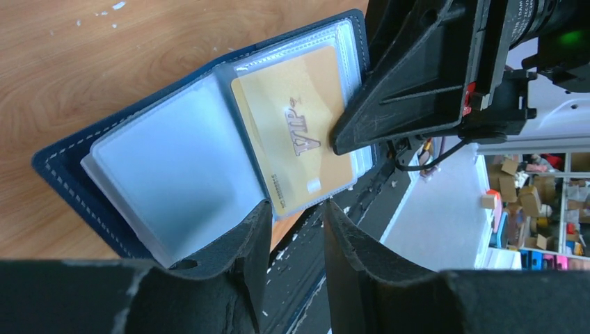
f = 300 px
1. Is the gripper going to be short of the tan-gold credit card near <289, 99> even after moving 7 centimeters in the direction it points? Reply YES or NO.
NO
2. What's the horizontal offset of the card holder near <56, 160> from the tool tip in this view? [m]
Maybe 0.088 meters to the left.
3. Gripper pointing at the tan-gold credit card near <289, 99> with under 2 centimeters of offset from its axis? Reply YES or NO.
NO
